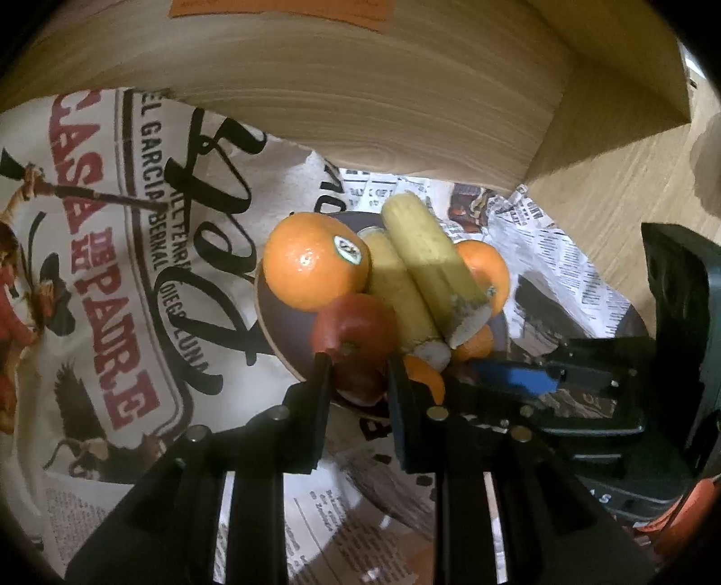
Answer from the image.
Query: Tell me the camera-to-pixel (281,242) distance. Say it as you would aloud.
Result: fifteen centimetres
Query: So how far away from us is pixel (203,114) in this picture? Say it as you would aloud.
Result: thirteen centimetres
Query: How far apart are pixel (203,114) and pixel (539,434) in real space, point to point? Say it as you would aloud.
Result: twenty-five centimetres
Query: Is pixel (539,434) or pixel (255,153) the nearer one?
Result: pixel (539,434)
